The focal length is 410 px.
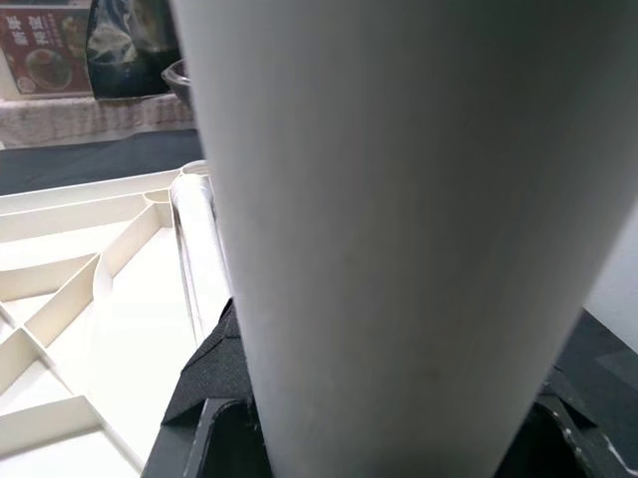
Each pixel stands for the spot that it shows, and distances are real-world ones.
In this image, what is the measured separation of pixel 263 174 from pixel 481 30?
0.086 ft

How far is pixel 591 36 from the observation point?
38 mm

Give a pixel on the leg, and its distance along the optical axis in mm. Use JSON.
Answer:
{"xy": [399, 199], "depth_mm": 44}

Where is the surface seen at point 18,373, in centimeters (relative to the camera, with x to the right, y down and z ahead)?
(-21.5, 10.0, 28.9)

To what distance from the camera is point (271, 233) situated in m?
0.05

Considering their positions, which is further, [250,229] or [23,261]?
[23,261]

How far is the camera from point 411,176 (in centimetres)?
4.3

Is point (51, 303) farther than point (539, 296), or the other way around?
point (51, 303)

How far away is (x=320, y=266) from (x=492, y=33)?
0.03 m

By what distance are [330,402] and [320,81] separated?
4.2 cm

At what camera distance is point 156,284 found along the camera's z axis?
373 millimetres

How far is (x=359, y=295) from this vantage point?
0.157 feet

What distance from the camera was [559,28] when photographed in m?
0.04

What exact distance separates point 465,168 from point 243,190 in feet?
0.08

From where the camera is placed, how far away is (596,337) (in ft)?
1.08

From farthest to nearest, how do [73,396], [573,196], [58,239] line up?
[58,239] > [73,396] > [573,196]

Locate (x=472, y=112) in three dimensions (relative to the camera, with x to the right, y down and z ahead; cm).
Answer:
(1.5, -1.2, 4.1)

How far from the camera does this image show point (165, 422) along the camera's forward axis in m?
0.06
